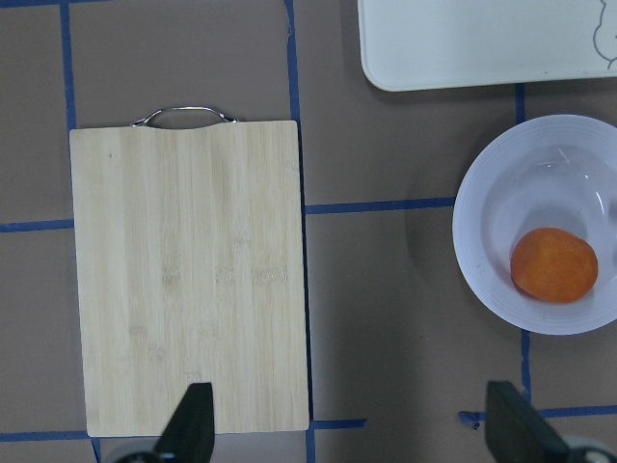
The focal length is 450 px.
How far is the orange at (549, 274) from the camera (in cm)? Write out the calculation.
True size: about 7.0 cm
Edges: (538, 298), (570, 234)
Apparent size = sqrt((570 - 538)^2 + (298 - 234)^2) = 72 px
Distance = focal length * true size / apparent size = 450 * 7.0 / 72 = 43.8 cm
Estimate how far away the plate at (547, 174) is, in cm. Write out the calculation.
True size: about 21.5 cm
Edges: (534, 119), (534, 331)
Apparent size = 331 - 119 = 212 px
Distance = focal length * true size / apparent size = 450 * 21.5 / 212 = 45.6 cm
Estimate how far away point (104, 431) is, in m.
0.487
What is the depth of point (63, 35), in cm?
47.7
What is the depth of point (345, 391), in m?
0.493
